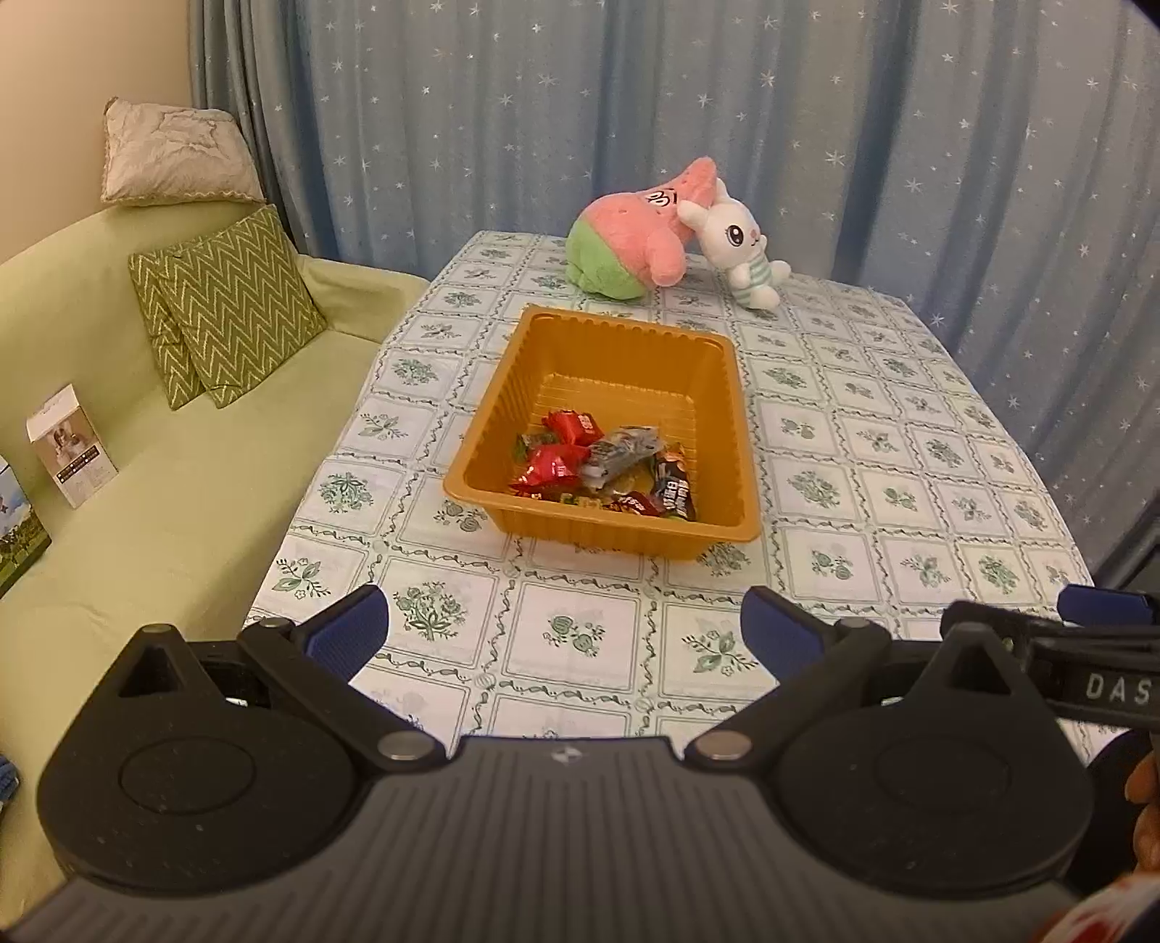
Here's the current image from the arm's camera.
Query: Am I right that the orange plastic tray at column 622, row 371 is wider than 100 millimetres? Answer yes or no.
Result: Yes
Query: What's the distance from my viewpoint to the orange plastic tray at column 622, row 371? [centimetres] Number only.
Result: 54.8
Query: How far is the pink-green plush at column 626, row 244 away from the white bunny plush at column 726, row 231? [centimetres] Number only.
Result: 14.0
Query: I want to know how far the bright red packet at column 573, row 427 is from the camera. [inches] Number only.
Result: 17.7
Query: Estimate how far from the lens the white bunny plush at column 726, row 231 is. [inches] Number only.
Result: 25.2
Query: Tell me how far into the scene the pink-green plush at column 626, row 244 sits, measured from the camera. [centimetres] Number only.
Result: 62.8
